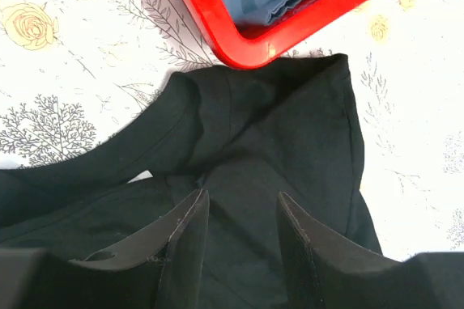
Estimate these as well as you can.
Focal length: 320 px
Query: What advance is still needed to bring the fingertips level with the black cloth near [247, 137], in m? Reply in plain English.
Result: About 0.087 metres along the axis.
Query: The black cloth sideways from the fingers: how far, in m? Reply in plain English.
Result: 0.005 metres right.
